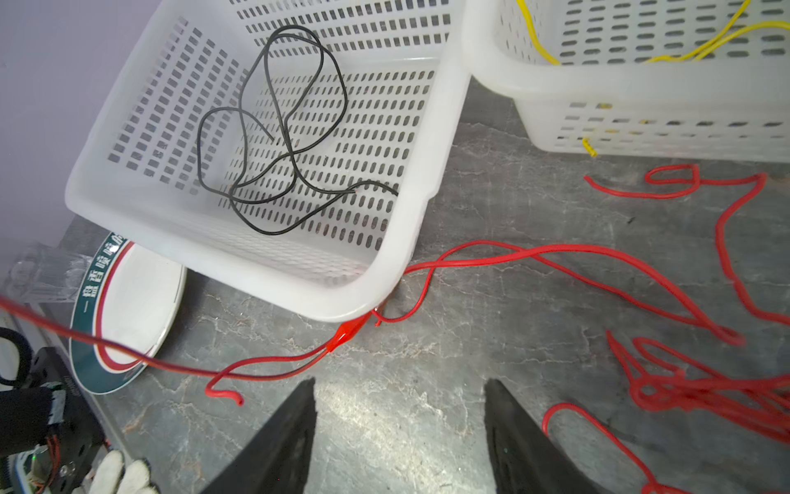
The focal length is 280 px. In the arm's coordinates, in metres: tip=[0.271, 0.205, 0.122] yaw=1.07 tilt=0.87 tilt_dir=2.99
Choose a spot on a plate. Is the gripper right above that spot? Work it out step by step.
Plate: pixel (133, 283)
Where the gripper would land: (455, 367)
Error right in the picture ≈ -0.394 m
Error up in the picture ≈ 0.080 m
Picture right, in the arm's axes = (cos(yaw), sin(yaw)) = (cos(1.07), sin(1.07)) = (0.480, 0.877)
Picture up, in the arm's axes = (-sin(yaw), cos(yaw)) = (-0.877, 0.480)
Move = error right × picture right + error up × picture up = -0.394 × (0.480, 0.877) + 0.080 × (-0.877, 0.480) = (-0.259, -0.307) m
New position = tip + move = (0.271, 0.205) + (-0.259, -0.307) = (0.012, -0.102) m
Length of the move = √((-0.259)² + (-0.307)²) = 0.402 m
Lined up (within 0.02 m)? 0.402 ≥ 0.02, so no
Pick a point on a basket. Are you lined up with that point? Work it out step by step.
Basket: pixel (154, 192)
Where the gripper would land: (455, 367)
Error right in the picture ≈ -0.299 m
Error up in the picture ≈ 0.158 m
Picture right, in the arm's axes = (cos(yaw), sin(yaw)) = (cos(1.07), sin(1.07)) = (0.480, 0.877)
Picture up, in the arm's axes = (-sin(yaw), cos(yaw)) = (-0.877, 0.480)
Move = error right × picture right + error up × picture up = -0.299 × (0.480, 0.877) + 0.158 × (-0.877, 0.480) = (-0.282, -0.186) m
New position = tip + move = (0.271, 0.205) + (-0.282, -0.186) = (-0.011, 0.019) m
Length of the move = √((-0.282)² + (-0.186)²) = 0.338 m
Lined up (within 0.02 m)? 0.338 ≥ 0.02, so no
